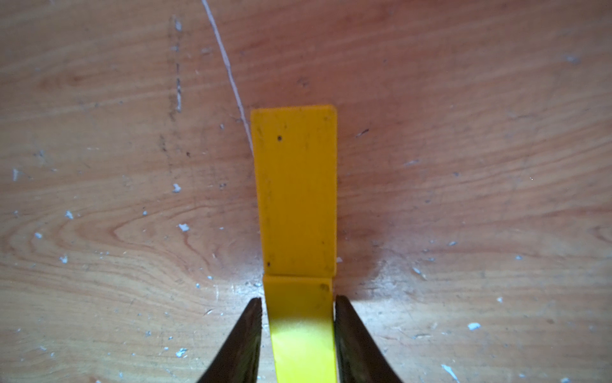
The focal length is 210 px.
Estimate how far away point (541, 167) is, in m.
0.077
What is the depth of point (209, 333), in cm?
11.9
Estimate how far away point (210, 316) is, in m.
0.116
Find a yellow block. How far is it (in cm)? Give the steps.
Position in the image: (294, 302)
Edges: (262, 244), (336, 244)
Apparent size = 336 - 262 = 74 px
Actual size ~ 2.7 cm
Distance from the camera = focal length * actual size / apparent size = 210 * 2.7 / 74 = 7.7 cm
